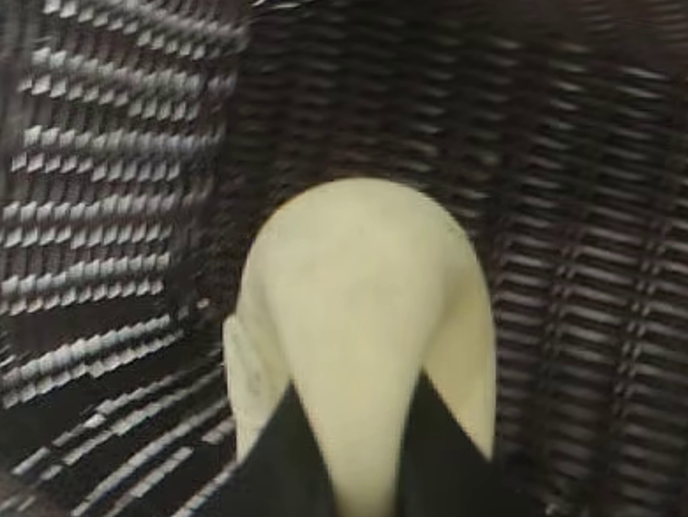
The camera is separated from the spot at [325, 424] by 0.098 m.
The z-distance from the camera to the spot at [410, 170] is 0.287 m.
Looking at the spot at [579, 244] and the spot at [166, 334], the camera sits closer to the spot at [579, 244].
